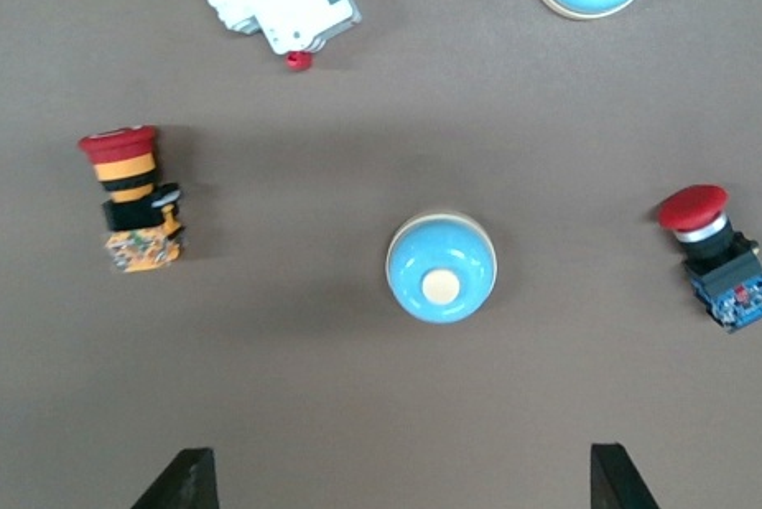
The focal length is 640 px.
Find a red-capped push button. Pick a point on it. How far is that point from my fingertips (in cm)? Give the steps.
Where the fingertips would meet: pixel (402, 457), depth ≈ 16.4 cm
Red-capped push button: pixel (695, 206), depth ≈ 34.0 cm
Forward = object depth − fingertip depth = 34.0 − 16.4 = 17.6 cm
Right of the fingertips ≈ 14.5 cm
Down from the fingertips ≈ -7.0 cm
Total distance = √(forward² + right² + down²) = √(17.6² + 14.5² + (-7.0)²) = 23.9 cm
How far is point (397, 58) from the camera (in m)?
0.351
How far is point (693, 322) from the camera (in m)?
0.384
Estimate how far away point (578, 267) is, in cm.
37.7
